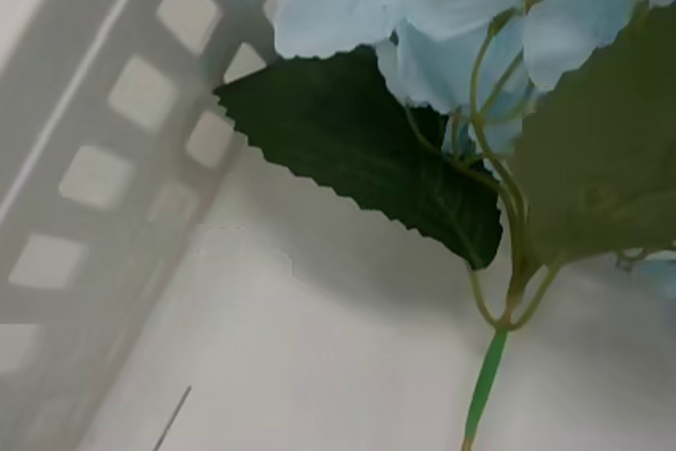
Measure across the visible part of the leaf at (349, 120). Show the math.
Physical size ≈ 8.1 cm
Edges: (258, 73), (493, 195)
Size in pixels = √((493 − 258)² + (195 − 73)²) = 265 px
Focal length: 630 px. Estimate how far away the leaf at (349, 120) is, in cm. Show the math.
Depth = focal length × physical size / size in pixels = 630 × 8.1 / 265 = 19.3 cm
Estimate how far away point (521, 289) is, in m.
0.21
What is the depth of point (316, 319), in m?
0.22
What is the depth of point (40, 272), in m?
0.16
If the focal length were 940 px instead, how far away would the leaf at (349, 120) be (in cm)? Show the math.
Depth = focal length × physical size / size in pixels = 940 × 8.1 / 265 = 28.7 cm
